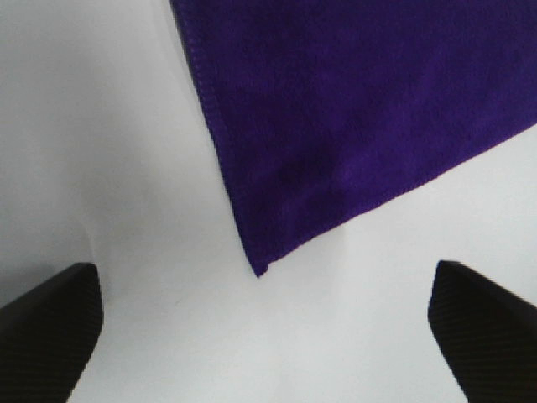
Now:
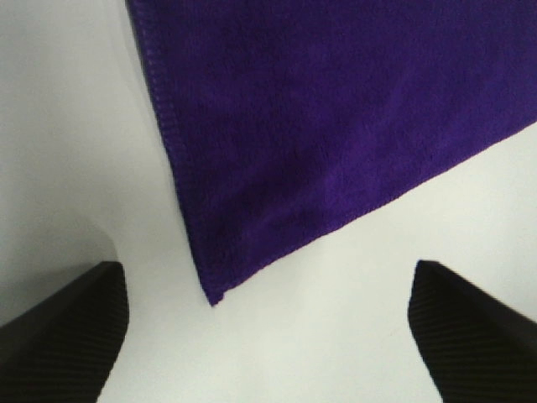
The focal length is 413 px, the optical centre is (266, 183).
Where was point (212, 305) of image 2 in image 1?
[258, 276]
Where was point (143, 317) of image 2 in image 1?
[193, 286]
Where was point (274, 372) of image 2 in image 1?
[320, 347]
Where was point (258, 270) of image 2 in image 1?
[299, 245]
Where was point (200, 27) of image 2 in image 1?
[236, 16]
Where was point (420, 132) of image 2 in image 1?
[456, 110]
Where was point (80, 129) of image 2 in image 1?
[134, 112]
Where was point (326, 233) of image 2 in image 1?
[364, 212]
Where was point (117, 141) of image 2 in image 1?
[166, 123]
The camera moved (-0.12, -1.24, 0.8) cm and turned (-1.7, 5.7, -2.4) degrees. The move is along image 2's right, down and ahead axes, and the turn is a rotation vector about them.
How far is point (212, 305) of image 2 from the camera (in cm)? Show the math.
Same point in image 1: (258, 276)
Lens distortion: small
Without the rotation = (258, 276) rotated by (1.7, -5.7, 2.4) degrees = (213, 263)
Parallax in y = 263 - 305 = -42 px
Pixels from centre = 263 - 183 = 80 px
Depth = (focal length * move down - pixels from centre * move ahead) / parallax = (413 * (-1.24) - 80 * 0.8) / (-42) = (-512.12 - 64) / (-42) = -576.12 / (-42) = 13.7 cm
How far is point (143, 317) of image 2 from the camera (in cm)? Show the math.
Same point in image 1: (193, 286)
Lens distortion: small
Without the rotation = (193, 286) rotated by (1.7, -5.7, 2.4) degrees = (146, 271)
Parallax in y = 271 - 317 = -46 px
Pixels from centre = 271 - 183 = 88 px
Depth = (focal length * move down - pixels from centre * move ahead) / parallax = (413 * (-1.24) - 88 * 0.8) / (-46) = (-512.12 - 70.4) / (-46) = -582.52 / (-46) = 12.7 cm
